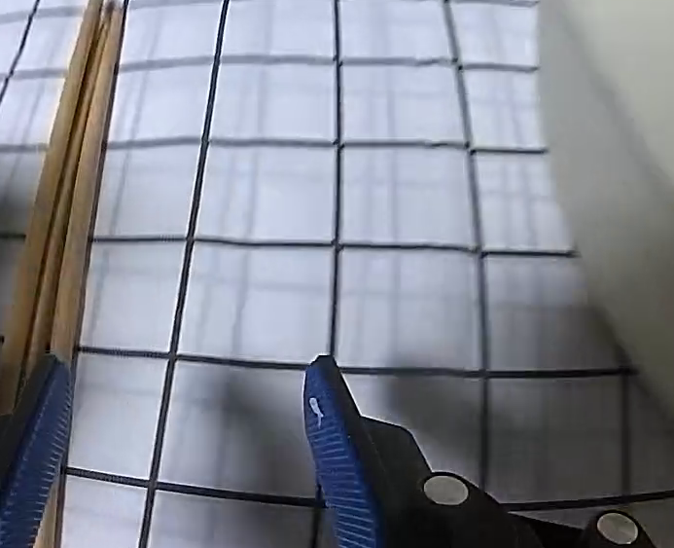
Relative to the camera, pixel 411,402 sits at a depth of 16.9 cm.
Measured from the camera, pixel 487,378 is 17.2 cm away.
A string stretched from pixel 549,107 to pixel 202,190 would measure 11.7 cm.
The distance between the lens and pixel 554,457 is 16.3 cm.
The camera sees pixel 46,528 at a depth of 14.8 cm.
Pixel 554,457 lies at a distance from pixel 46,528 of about 14.9 cm.
